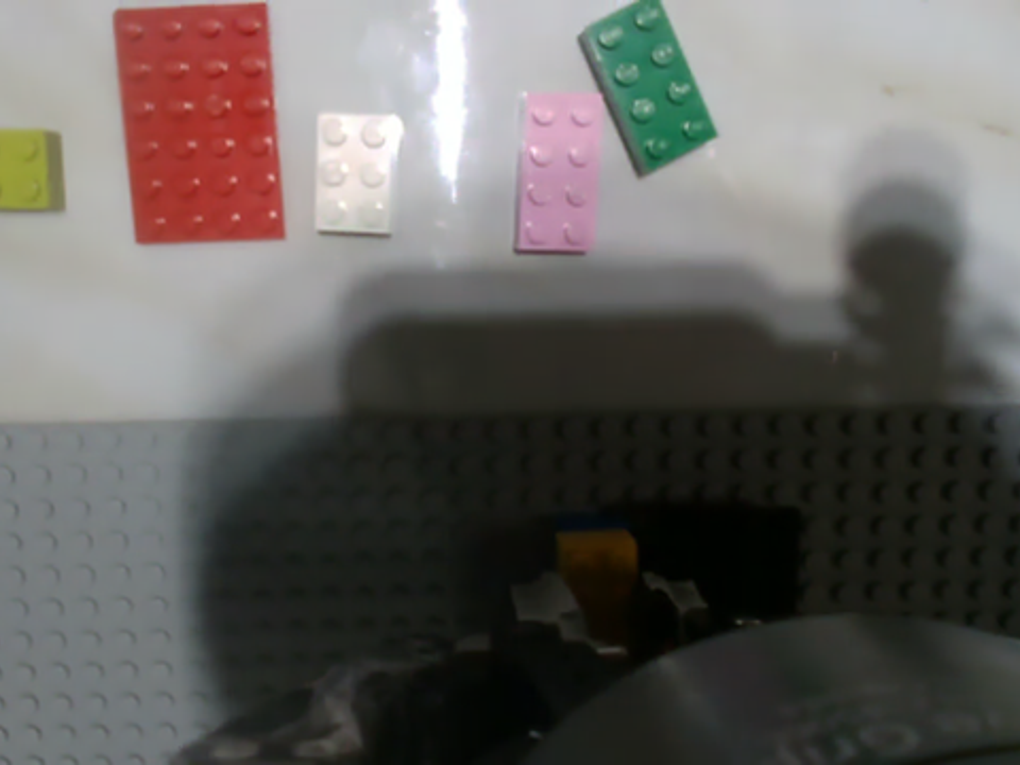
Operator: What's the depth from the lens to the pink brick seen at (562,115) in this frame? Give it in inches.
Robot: Estimated at 7.9 in.
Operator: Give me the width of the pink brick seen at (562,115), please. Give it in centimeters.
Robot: Roughly 1.7 cm.
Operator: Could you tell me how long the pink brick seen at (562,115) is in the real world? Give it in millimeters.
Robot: It's 32 mm long.
